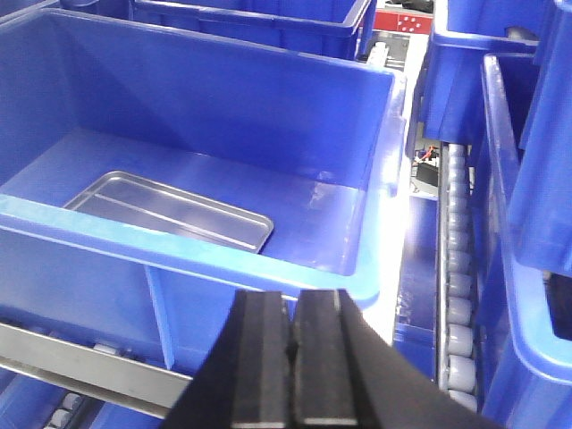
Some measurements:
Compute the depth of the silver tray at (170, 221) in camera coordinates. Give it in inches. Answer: Approximately 21.0 inches.
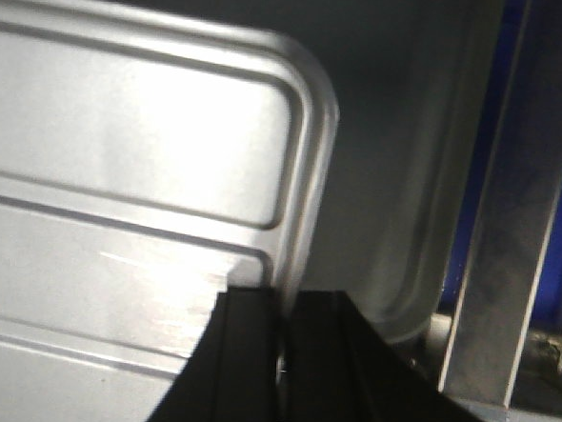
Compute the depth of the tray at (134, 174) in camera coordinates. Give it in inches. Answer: Approximately 4.8 inches.
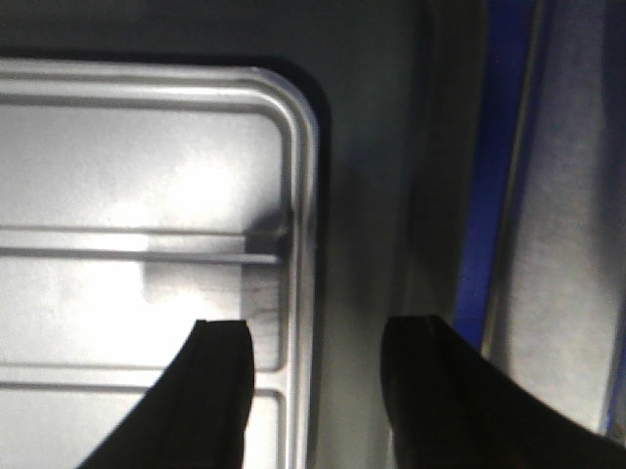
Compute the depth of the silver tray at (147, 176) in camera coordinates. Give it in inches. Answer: Approximately 5.3 inches.
